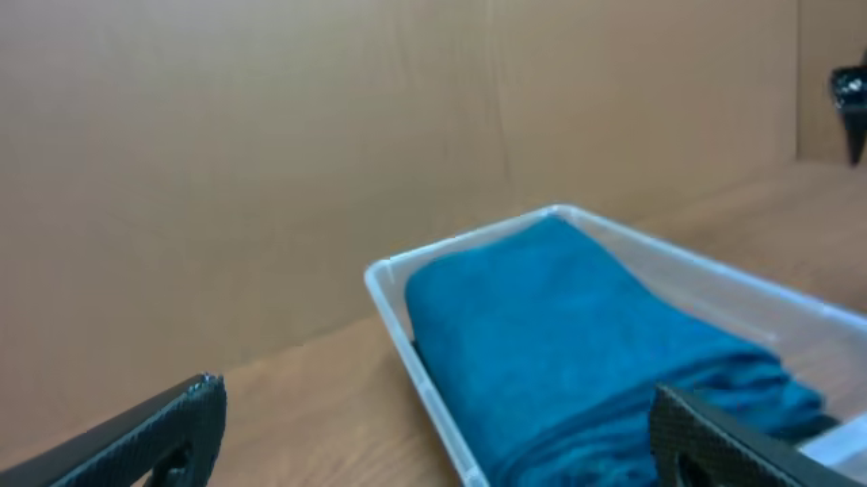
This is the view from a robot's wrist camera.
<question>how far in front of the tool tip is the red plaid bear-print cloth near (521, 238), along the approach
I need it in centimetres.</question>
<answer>I can't find the red plaid bear-print cloth in this picture.</answer>
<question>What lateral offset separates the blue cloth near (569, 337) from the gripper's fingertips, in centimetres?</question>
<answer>Something like 10.3 centimeters to the right.</answer>
